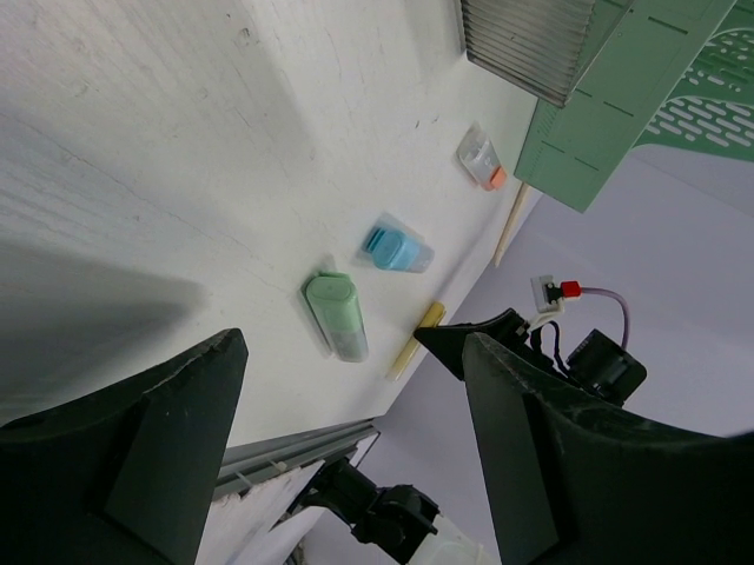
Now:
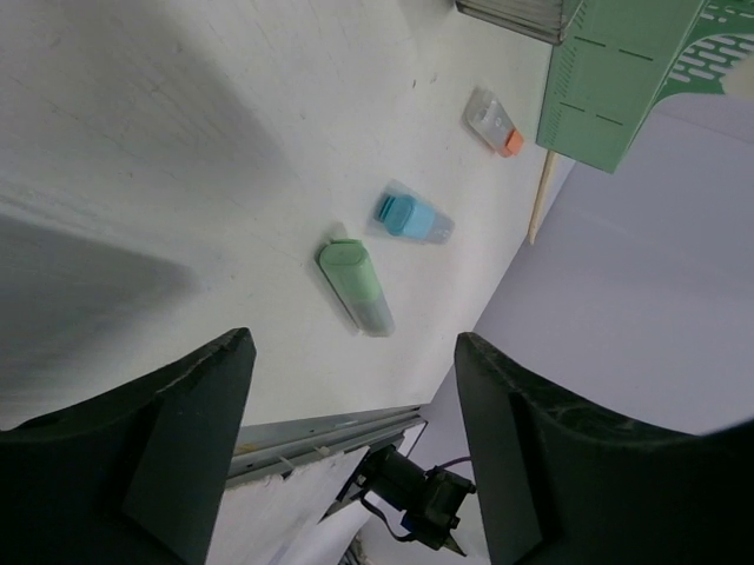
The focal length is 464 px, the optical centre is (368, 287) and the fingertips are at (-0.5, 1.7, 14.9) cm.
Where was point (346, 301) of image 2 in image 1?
[326, 329]
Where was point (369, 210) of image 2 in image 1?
[358, 242]
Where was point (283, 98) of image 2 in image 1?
[296, 140]
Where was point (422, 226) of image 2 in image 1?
[407, 260]
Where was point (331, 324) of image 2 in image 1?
[308, 351]
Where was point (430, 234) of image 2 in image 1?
[413, 266]
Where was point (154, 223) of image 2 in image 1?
[154, 263]
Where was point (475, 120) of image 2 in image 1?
[467, 158]
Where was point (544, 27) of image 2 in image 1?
[551, 90]
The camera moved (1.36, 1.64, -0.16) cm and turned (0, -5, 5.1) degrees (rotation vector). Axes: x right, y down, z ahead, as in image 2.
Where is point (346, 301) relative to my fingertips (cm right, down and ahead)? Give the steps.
Same point in image 1: (326, 329)
Lens distortion: small
With the camera's turn undone = (326, 329) rotated by (0, 5, -5.1) degrees = (370, 331)
Disparity in y = 331 − 301 = 30 px
Pixels from centre = 331 − 287 = 44 px
Depth = (focal length × move down − pixels from centre × move ahead) ÷ disparity = (464 × 1.64 − 44 × (-0.16)) ÷ 30 = (760.96 − (-7.04)) ÷ 30 = 768 ÷ 30 = 25.6 cm
Right of the camera = (x − centre x) × depth ÷ focal length = (346 − 368) × 25.6 ÷ 464 = -1.2 cm
Down from the camera = (y − centre y) × depth ÷ focal length = (301 − 287) × 25.6 ÷ 464 = 0.8 cm
From the fingertips = (right, down, depth) − fingertips = (-1.2, 0.8, 25.6) − (-0.5, 1.7, 14.9) = (-0.7, -0.9, 10.7) cm
Is that point where the fingertips would close? no
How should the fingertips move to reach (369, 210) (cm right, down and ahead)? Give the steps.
Same point in image 1: (358, 242)
Lens distortion: small
With the camera's turn undone = (358, 242) rotated by (0, 5, -5.1) degrees = (395, 241)
Disparity in y = 241 − 210 = 31 px
Pixels from centre = 241 − 287 = -46 px
Depth = (focal length × move down − pixels from centre × move ahead) ÷ disparity = (464 × 1.64 − (-46) × (-0.16)) ÷ 31 = (760.96 − 7.36) ÷ 31 = 753.6 ÷ 31 = 24.3 cm
Right of the camera = (x − centre x) × depth ÷ focal length = (369 − 368) × 24.3 ÷ 464 = 0.1 cm
Down from the camera = (y − centre y) × depth ÷ focal length = (210 − 287) × 24.3 ÷ 464 = -4.0 cm
From the fingertips = (right, down, depth) − fingertips = (0.1, -4.0, 24.3) − (-0.5, 1.7, 14.9) = (0.6, -5.7, 9.4) cm
Is that point where the fingertips would close? no
